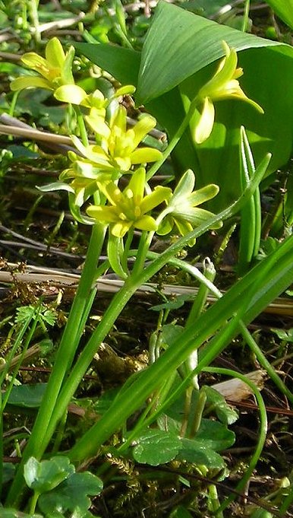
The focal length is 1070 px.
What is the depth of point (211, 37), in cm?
37.8
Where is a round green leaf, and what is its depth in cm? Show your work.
Position in the image: (156, 447)
Opposite edges: (133, 452), (181, 443)
Apparent size = √((181 − 133)² + (452 − 443)²) = 49 px
Physical size ≈ 1.5 cm
Depth = focal length × physical size / apparent size = 1070 × 1.5 / 49 = 32.8 cm
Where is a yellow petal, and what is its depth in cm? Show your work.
Position in the image: (205, 122)
Opposite edges: (200, 143), (209, 99)
Apparent size = √((209 − 200)² + (143 − 99)²) = 45 px
Physical size ≈ 1.3 cm
Depth = focal length × physical size / apparent size = 1070 × 1.3 / 45 = 30.9 cm
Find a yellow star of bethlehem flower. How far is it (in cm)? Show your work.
Position in the image: (220, 93)
Opposite edges: (197, 143), (235, 51)
Apparent size = √((235 − 197)² + (143 − 51)²) = 100 px
Physical size ≈ 2.9 cm
Depth = focal length × physical size / apparent size = 1070 × 2.9 / 100 = 31.0 cm
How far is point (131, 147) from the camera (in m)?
0.299
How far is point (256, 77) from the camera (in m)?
0.450
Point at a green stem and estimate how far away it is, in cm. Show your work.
Position in the image: (99, 338)
Opposite edges: (7, 502), (269, 155)
Apparent size = √((269 − 7)² + (502 − 155)²) = 435 px
Physical size ≈ 12.8 cm
Depth = focal length × physical size / apparent size = 1070 × 12.8 / 435 = 31.5 cm
